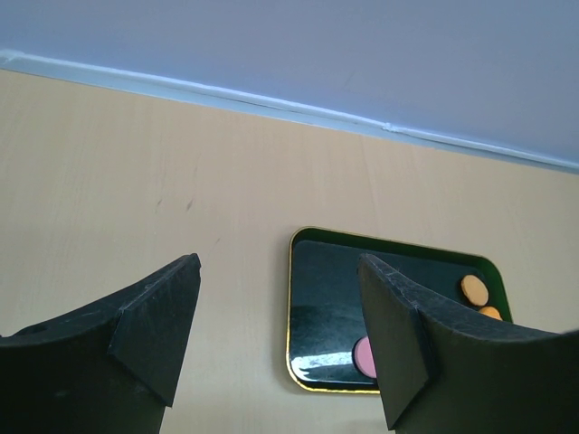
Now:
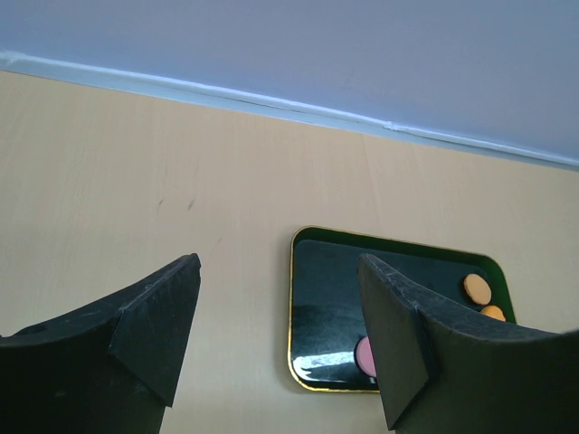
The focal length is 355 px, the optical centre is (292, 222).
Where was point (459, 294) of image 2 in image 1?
[456, 294]
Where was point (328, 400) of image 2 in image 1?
[326, 401]
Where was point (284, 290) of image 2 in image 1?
[283, 291]
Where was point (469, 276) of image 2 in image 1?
[466, 277]
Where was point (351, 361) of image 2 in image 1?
[349, 361]
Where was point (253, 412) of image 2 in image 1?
[251, 413]
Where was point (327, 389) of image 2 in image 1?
[325, 389]
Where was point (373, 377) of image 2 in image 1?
[371, 378]
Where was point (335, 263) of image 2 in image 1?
[333, 264]
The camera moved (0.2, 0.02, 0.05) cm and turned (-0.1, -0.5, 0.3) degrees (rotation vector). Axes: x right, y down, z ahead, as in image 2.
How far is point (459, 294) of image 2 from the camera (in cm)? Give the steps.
Same point in image 1: (456, 294)
Lens distortion: small
With the camera's turn undone = (456, 294) rotated by (0.1, 0.5, -0.3) degrees = (460, 293)
Shift in x = 460 - 459 = 1 px, too small to triangulate
Estimated depth ≈ 47.0 cm
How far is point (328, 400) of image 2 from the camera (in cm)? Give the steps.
Same point in image 1: (326, 401)
Lens distortion: small
With the camera's turn undone = (326, 401) rotated by (0.1, 0.5, -0.3) degrees = (330, 400)
Shift in x = 330 - 328 = 2 px, too small to triangulate
Estimated depth ≈ 36.4 cm
